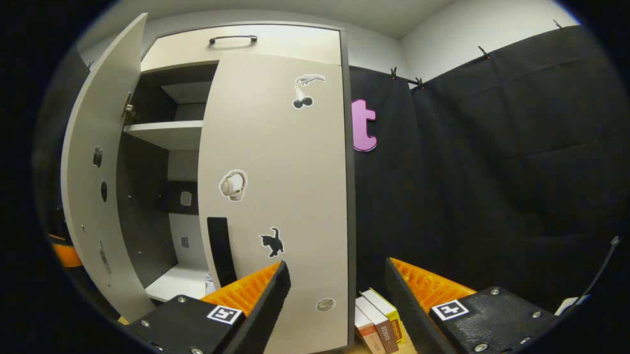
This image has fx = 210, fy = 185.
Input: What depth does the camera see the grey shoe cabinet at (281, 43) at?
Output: Around 15.4 inches
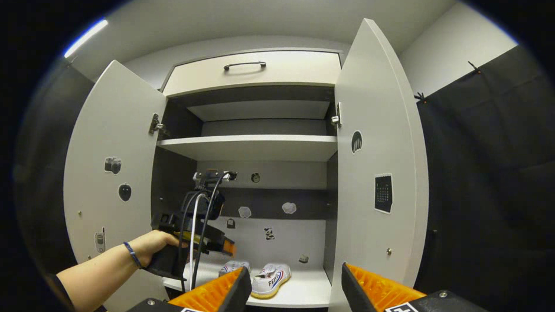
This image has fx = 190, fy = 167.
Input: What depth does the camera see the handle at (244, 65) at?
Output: Around 19.4 inches
